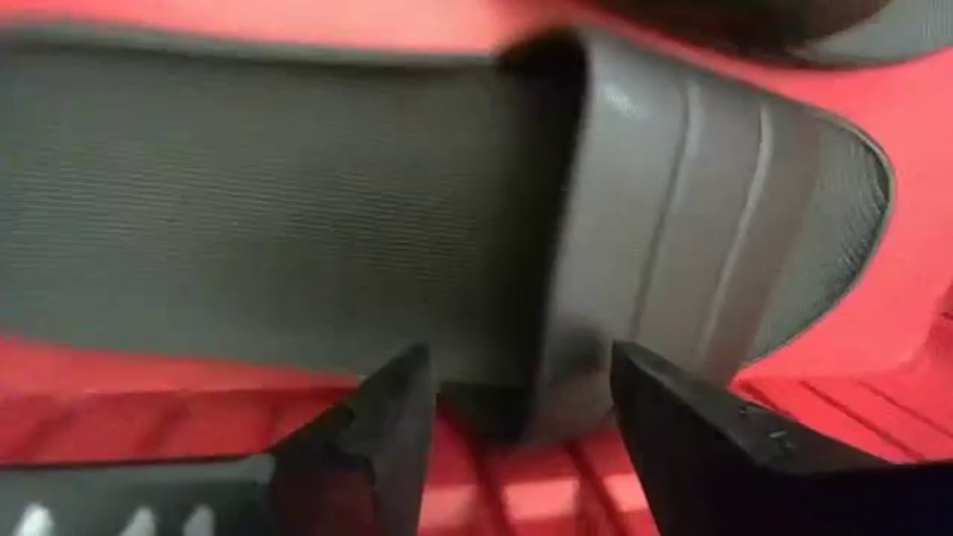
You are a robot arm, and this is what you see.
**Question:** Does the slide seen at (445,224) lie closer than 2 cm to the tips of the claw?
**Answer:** No

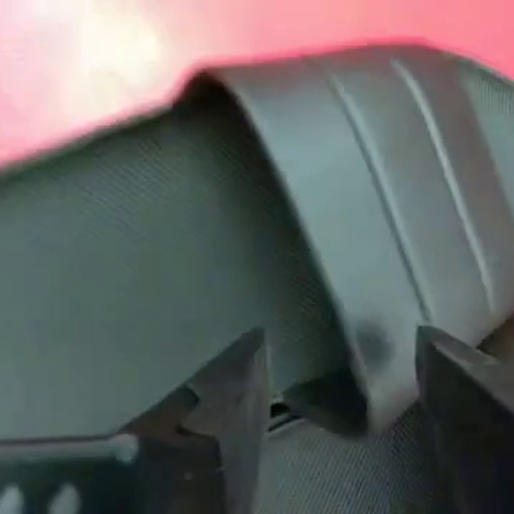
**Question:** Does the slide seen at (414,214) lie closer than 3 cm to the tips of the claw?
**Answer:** No

